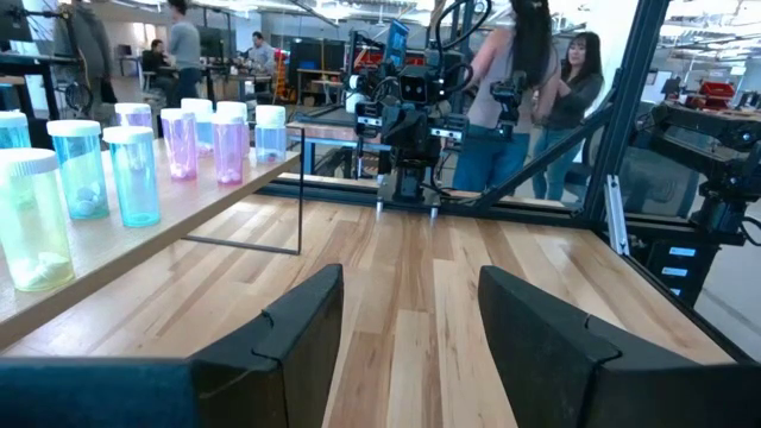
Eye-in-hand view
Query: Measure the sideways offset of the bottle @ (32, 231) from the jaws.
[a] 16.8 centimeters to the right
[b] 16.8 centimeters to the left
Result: b
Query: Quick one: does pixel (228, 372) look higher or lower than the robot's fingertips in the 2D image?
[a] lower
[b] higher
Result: a
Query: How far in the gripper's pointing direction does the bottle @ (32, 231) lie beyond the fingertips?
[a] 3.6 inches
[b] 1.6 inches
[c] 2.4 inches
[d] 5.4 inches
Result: c
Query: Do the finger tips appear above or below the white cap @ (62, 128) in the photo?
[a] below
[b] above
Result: a
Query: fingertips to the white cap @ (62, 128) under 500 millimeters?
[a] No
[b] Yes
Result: b
